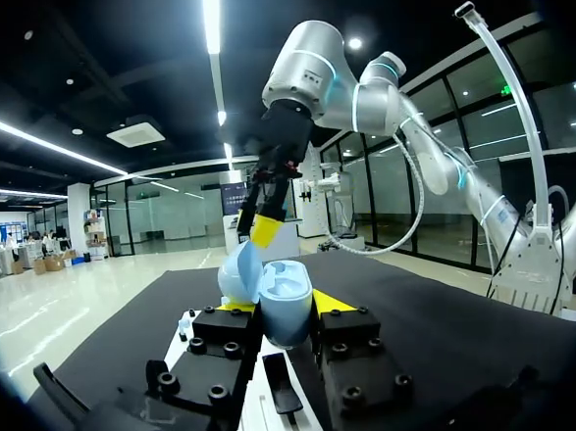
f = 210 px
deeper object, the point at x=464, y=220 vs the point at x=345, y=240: point at x=345, y=240
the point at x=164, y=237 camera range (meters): 4.45
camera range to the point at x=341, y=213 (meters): 2.87
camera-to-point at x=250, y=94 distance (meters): 2.71
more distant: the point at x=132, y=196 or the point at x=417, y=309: point at x=132, y=196
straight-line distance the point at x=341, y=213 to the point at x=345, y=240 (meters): 0.42
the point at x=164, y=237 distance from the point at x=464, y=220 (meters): 5.69
